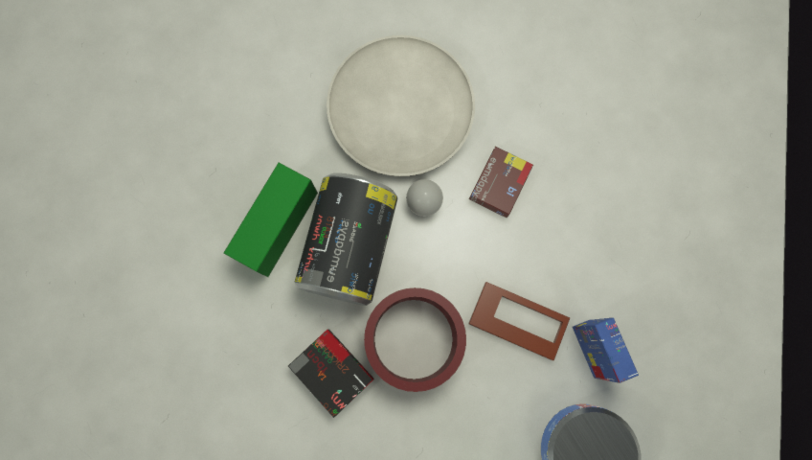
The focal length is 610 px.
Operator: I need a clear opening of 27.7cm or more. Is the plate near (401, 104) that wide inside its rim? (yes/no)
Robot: No.
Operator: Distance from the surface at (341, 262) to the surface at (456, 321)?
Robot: 11.8cm.
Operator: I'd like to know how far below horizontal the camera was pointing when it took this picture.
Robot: 80 degrees.
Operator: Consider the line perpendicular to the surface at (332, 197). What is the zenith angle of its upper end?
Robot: 31 degrees.
